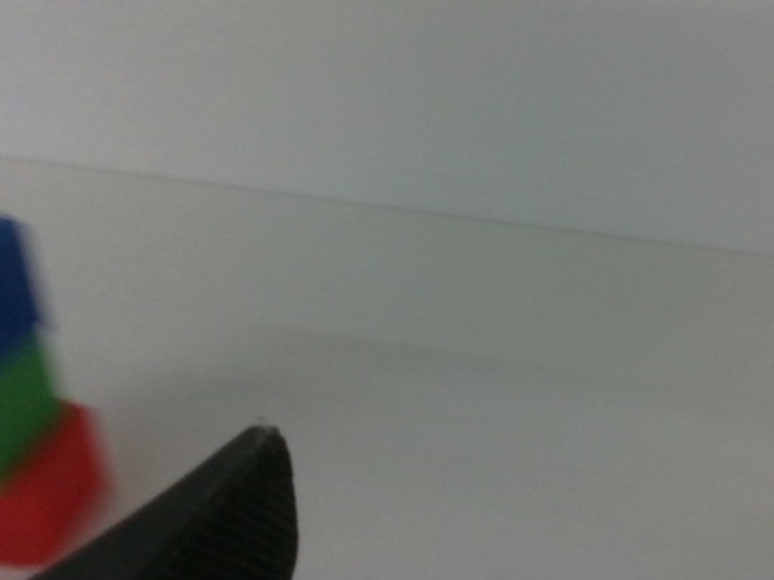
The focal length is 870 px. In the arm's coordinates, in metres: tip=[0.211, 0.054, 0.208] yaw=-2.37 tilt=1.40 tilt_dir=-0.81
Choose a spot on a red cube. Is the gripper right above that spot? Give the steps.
Red cube: pixel (10, 527)
Spot straight below the gripper: below the image
Offset right in the image ≈ -0.201 m
Offset up in the image ≈ 0.168 m
Image right, in the arm's axes = (cos(yaw), sin(yaw)) = (cos(-2.37), sin(-2.37)) = (-0.717, -0.697)
Image up, in the arm's axes = (-sin(yaw), cos(yaw)) = (0.697, -0.717)
Move = offset right * image right + offset up * image up = -0.201 * (-0.717, -0.697) + 0.168 * (0.697, -0.717) = (0.261, 0.020) m
Target = tip + move = (0.211, 0.054) + (0.261, 0.020) = (0.472, 0.074) m
Length of the move = sqrt(0.261^2 + 0.020^2) = 0.262 m
Lined up (within 0.02 m)? 0.262 >= 0.02, so no
